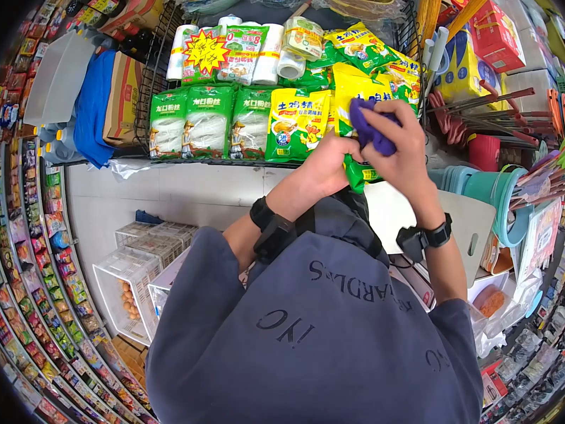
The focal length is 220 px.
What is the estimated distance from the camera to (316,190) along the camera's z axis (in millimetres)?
312

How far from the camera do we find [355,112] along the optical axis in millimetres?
251

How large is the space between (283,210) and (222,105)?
36.1 cm

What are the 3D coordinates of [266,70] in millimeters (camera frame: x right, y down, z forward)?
(-50, -390, 505)

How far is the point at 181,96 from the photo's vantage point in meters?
0.50

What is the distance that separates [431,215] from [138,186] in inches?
67.42

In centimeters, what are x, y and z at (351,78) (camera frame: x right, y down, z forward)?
(9.3, -18.5, 24.8)

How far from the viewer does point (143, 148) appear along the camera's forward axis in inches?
22.84

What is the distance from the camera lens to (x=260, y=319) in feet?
0.66

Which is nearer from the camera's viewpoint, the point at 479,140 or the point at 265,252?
the point at 265,252

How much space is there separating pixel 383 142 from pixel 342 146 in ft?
0.18

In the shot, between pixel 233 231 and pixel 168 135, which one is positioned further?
pixel 168 135

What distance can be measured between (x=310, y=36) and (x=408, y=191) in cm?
49.9

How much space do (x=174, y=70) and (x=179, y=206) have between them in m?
1.00

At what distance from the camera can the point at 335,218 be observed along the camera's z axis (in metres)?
0.38

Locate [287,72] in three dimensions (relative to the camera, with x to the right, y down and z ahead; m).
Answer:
(0.010, -0.384, 0.512)

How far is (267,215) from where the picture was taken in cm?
32.5

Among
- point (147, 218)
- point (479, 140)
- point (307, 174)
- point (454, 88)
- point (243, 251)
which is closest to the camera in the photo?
point (307, 174)

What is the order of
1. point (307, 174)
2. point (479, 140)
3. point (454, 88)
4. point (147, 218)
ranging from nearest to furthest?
point (307, 174) → point (454, 88) → point (479, 140) → point (147, 218)

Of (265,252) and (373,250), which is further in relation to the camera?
(373,250)

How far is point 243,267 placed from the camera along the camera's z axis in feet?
1.22

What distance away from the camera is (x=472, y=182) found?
75.2cm

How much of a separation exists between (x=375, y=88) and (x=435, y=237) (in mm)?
245
